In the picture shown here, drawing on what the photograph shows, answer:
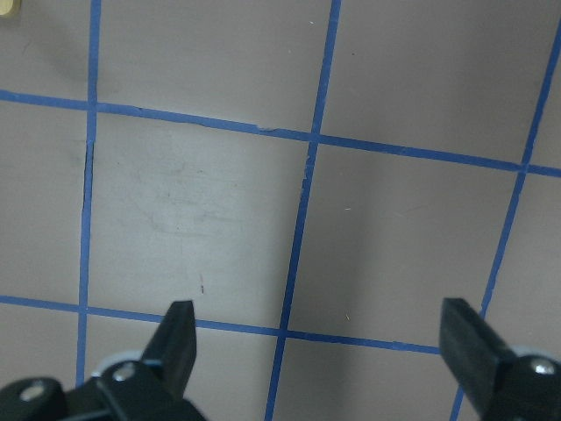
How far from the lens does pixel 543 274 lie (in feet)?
1.616

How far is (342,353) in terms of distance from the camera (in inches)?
20.01

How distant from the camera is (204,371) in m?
0.509

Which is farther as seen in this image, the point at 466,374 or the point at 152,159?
the point at 152,159

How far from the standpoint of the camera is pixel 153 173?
0.453 m

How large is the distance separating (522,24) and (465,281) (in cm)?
29.0

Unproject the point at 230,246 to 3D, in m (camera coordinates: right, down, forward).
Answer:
(-0.065, 0.044, 0.474)

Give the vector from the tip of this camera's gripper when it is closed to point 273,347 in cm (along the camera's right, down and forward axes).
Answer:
(-2.8, 13.2, 34.5)

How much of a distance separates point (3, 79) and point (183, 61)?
19.0 centimetres

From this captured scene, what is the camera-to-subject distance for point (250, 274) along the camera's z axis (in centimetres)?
48.2

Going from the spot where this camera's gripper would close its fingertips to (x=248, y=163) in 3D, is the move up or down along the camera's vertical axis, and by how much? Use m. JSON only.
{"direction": "up", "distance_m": 0.089}

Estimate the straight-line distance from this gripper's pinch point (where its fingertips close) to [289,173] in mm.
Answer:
308

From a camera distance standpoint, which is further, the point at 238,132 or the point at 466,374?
the point at 238,132

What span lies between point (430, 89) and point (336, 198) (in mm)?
155

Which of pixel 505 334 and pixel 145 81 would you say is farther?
pixel 505 334

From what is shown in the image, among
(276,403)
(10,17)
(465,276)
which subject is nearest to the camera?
(10,17)

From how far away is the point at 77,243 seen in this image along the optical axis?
0.468 metres

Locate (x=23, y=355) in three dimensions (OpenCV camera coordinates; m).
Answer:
(-0.322, 0.178, 0.497)

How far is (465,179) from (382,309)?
180 mm

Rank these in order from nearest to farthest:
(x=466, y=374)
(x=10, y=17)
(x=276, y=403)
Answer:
(x=466, y=374) → (x=10, y=17) → (x=276, y=403)

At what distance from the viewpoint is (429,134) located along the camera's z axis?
45.1 cm

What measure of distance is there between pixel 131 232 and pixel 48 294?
12.6 cm

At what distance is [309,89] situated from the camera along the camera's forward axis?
43.8 cm

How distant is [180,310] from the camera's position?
13.5cm

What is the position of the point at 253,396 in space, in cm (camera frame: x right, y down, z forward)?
(-4.3, 23.6, 51.8)

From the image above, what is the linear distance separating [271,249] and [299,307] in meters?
0.080

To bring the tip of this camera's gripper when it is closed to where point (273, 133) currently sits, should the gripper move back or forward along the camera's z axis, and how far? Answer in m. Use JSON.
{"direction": "forward", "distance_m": 0.287}
